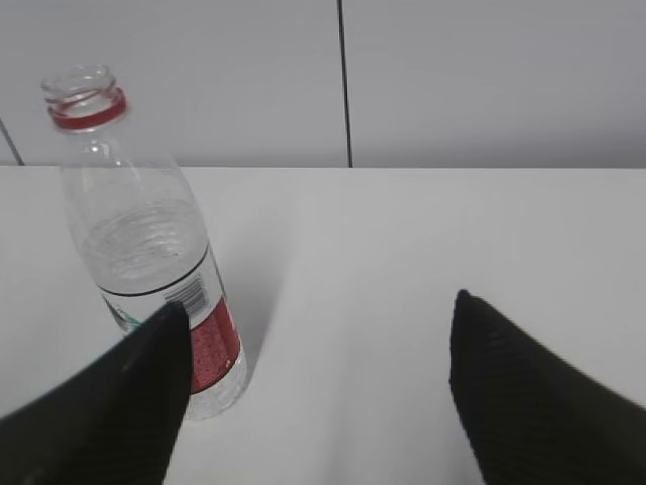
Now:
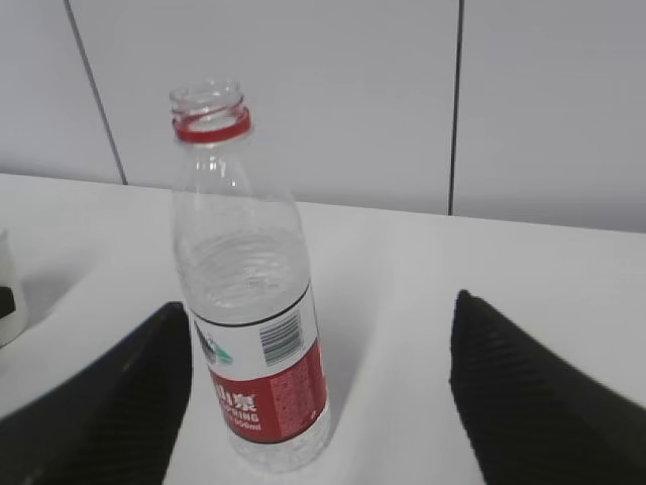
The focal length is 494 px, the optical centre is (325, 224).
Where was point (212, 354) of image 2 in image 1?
[124, 322]
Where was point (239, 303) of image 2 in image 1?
[142, 273]
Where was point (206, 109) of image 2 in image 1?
[79, 96]
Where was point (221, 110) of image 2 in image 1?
[95, 95]
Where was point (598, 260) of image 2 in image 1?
[475, 196]
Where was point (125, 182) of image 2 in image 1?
[21, 162]
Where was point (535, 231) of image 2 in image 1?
[423, 176]
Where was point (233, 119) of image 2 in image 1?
[109, 101]
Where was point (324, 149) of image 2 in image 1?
[223, 112]
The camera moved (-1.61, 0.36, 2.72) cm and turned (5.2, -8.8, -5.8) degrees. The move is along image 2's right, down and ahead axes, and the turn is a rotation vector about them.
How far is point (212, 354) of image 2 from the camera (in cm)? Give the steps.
Same point in image 1: (124, 322)
Lens distortion: small
Without the rotation = (124, 322) rotated by (-5.2, 8.8, 5.8) degrees = (194, 347)
Disparity in x = 194 - 212 = -18 px
Pixels from centre = 194 - 325 = -131 px
Depth = (focal length * move right - pixels from centre * move ahead) / disparity = (494 * (-1.61) - (-131) * 2.72) / (-18) = (-795.34 - (-356.32)) / (-18) = -439.02 / (-18) = 24.4 cm
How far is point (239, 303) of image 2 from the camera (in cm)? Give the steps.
Same point in image 1: (142, 273)
Lens distortion: small
Without the rotation = (142, 273) rotated by (-5.2, 8.8, 5.8) degrees = (217, 301)
Disparity in x = 217 - 239 = -22 px
Pixels from centre = 217 - 325 = -108 px
Depth = (focal length * move right - pixels from centre * move ahead) / disparity = (494 * (-1.61) - (-108) * 2.72) / (-22) = (-795.34 - (-293.76)) / (-22) = -501.58 / (-22) = 22.8 cm
